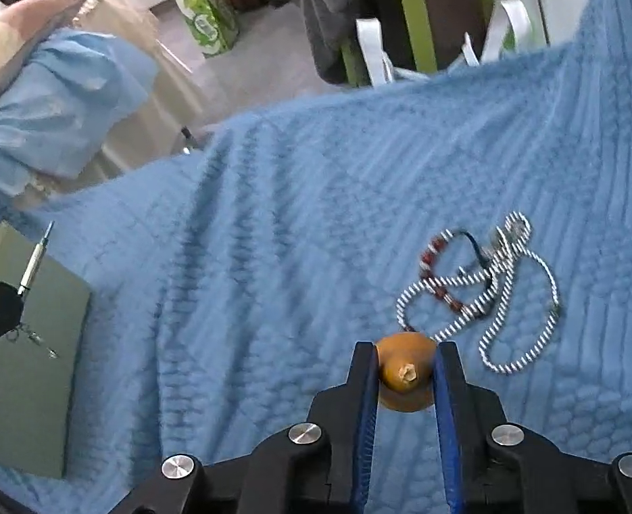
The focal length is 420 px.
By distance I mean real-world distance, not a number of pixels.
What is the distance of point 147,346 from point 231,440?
104mm

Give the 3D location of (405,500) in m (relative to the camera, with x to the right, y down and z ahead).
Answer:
(0.041, 0.128, 0.188)

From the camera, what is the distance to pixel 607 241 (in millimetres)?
218

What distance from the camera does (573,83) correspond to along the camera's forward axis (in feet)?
0.86

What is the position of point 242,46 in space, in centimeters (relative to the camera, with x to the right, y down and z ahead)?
(-29.7, -75.9, 137.3)

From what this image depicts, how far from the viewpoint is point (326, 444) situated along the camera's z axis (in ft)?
0.26

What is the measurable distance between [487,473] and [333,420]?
0.115ft

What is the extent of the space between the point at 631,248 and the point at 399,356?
199 millimetres

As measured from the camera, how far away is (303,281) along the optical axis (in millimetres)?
274

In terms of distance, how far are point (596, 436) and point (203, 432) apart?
0.759ft

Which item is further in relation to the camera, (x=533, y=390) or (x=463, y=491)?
(x=533, y=390)

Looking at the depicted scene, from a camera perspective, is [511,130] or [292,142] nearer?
[511,130]

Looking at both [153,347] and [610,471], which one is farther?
[153,347]

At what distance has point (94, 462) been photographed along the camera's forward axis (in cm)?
26.3

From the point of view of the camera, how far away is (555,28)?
0.56 metres

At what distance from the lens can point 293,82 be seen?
1.13 meters

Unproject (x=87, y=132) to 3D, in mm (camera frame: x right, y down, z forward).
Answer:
(-418, -213, 639)

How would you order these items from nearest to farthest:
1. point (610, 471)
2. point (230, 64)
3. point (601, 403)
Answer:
point (610, 471), point (601, 403), point (230, 64)

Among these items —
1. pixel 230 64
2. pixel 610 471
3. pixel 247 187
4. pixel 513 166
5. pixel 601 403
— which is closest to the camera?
pixel 610 471

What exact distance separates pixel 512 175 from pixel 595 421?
0.18 metres

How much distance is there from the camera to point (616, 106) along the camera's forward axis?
0.22 metres

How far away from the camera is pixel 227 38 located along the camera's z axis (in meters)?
1.36

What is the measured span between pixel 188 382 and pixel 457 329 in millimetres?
177
